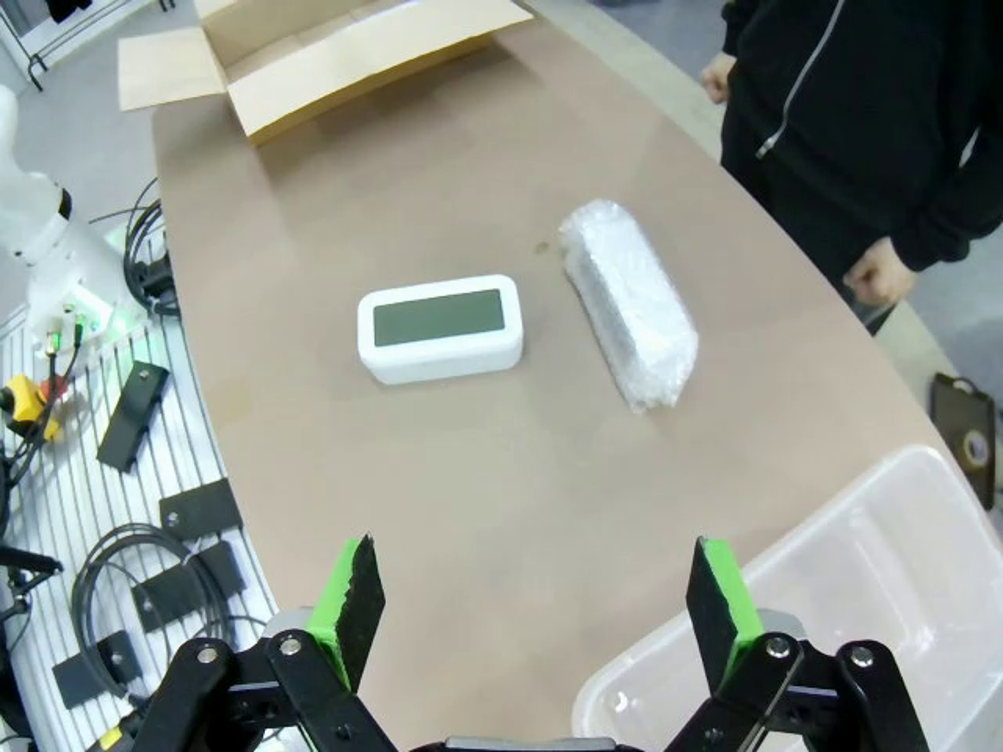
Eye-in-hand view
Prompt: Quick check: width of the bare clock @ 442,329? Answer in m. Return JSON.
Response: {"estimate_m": 0.073}

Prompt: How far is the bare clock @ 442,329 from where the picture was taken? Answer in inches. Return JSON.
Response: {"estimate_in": 16.4}

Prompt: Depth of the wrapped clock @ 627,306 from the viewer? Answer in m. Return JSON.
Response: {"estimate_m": 0.375}

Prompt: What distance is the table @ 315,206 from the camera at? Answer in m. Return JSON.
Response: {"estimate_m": 0.544}

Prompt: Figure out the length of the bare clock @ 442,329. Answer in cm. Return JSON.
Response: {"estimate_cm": 12.3}

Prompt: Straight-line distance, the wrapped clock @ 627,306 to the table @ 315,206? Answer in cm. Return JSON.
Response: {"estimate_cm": 34.5}

